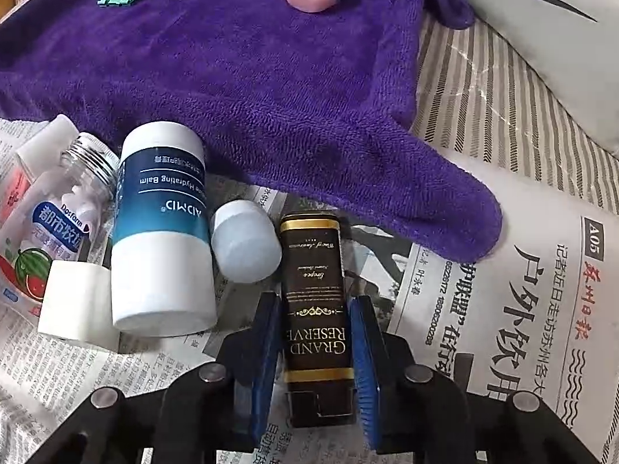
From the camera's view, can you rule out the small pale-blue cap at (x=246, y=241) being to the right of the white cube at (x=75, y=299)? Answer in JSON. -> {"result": "no"}
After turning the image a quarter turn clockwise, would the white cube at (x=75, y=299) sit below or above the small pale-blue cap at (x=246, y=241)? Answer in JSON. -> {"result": "above"}
